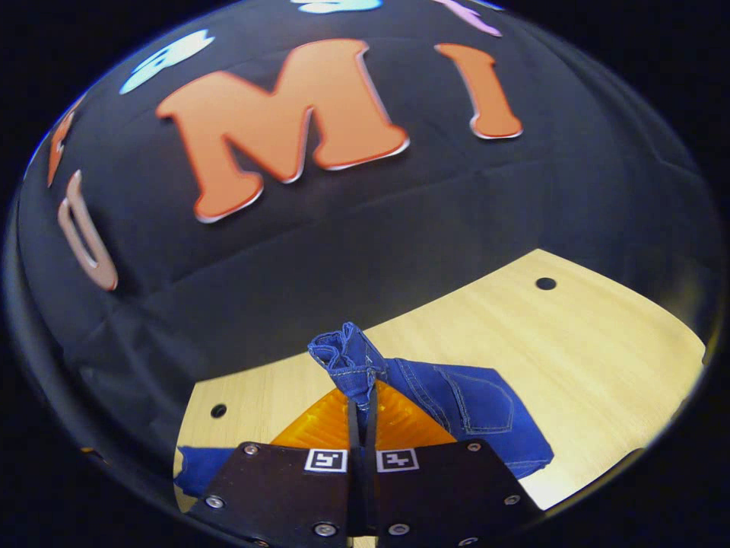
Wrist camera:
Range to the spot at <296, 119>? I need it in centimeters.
24.1 cm
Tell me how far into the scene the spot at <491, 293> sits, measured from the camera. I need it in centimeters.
36.8 cm
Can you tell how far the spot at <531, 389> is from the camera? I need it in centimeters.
18.6 cm
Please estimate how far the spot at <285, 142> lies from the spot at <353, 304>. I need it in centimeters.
29.6 cm
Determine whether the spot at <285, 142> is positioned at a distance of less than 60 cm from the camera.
Yes
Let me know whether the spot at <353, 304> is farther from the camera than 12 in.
Yes
